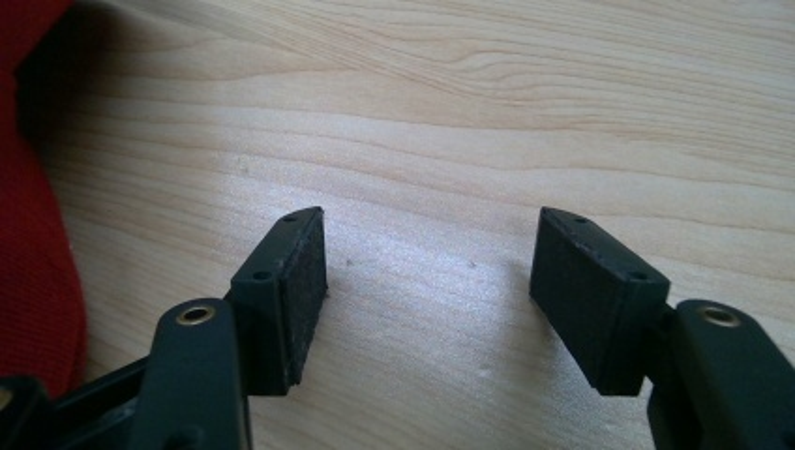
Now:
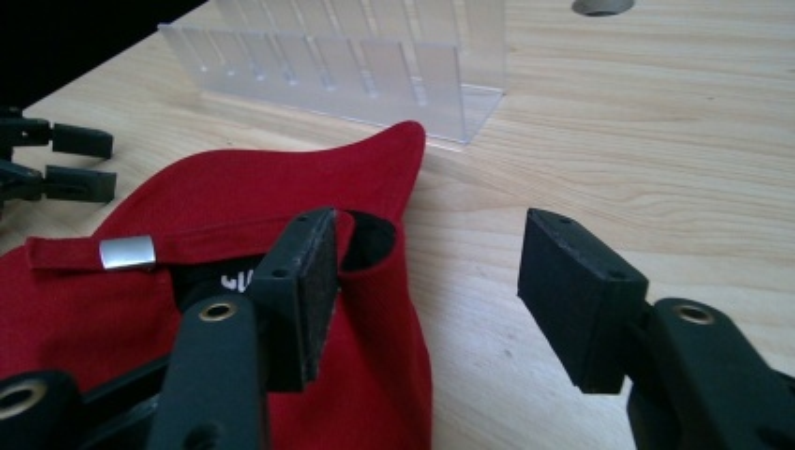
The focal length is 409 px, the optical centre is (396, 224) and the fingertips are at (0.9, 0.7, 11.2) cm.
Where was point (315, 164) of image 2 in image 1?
out of view
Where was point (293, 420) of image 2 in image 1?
out of view
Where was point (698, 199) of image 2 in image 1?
[541, 60]
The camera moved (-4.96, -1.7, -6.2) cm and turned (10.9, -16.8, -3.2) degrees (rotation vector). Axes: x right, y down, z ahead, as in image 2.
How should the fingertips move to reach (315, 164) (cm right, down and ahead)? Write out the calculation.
Match in image 1: out of view, so can't triangulate
Depth ≈ 26.6 cm
Right of the camera = (x - centre x) * depth / focal length = (315 - 396) * 26.6 / 409 = -5.3 cm
Down from the camera = (y - centre y) * depth / focal length = (164 - 224) * 26.6 / 409 = -3.9 cm
From the fingertips = (right, down, depth) - fingertips = (-5.3, -3.9, 26.6) - (0.9, 0.7, 11.2) = (-6.2, -4.6, 15.4) cm
Is that point where the fingertips would close? no
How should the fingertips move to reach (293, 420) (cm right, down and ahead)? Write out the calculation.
Match in image 1: out of view, so can't triangulate
Depth ≈ 14.8 cm
Right of the camera = (x - centre x) * depth / focal length = (293 - 396) * 14.8 / 409 = -3.7 cm
Down from the camera = (y - centre y) * depth / focal length = (420 - 224) * 14.8 / 409 = 7.1 cm
From the fingertips = (right, down, depth) - fingertips = (-3.7, 7.1, 14.8) - (0.9, 0.7, 11.2) = (-4.6, 6.4, 3.6) cm
Is that point where the fingertips would close? no
